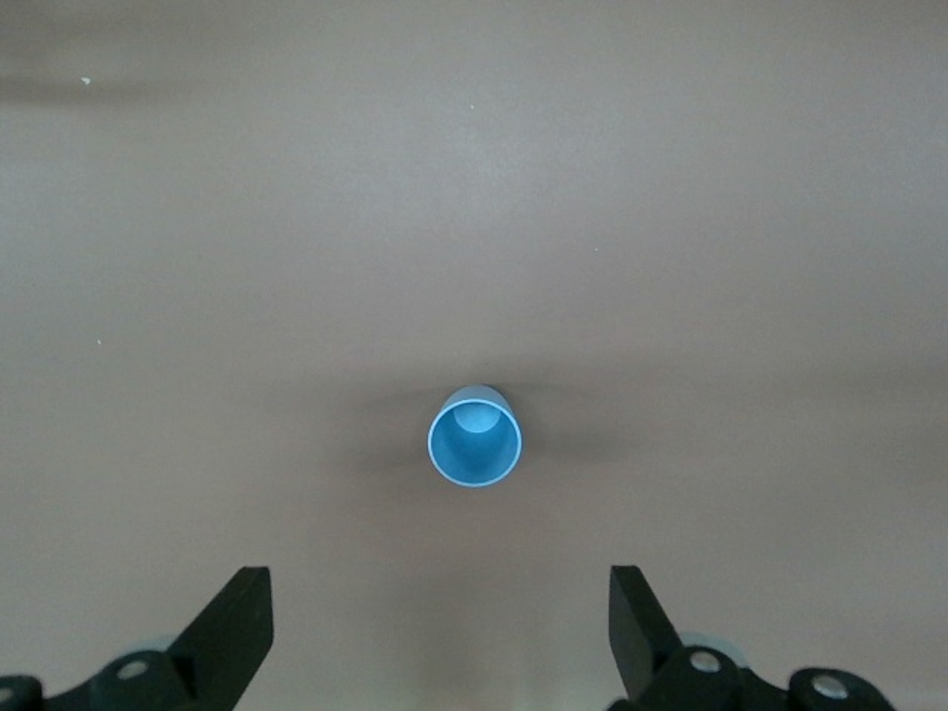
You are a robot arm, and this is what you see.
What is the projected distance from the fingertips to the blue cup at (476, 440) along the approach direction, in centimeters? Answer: The blue cup at (476, 440): 40.9 cm.
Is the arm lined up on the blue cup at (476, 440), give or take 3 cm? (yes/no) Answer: No
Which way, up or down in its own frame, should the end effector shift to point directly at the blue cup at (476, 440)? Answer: Shift down.
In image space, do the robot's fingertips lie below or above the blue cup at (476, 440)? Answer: In the 2D image, the robot's fingertips are below the blue cup at (476, 440).
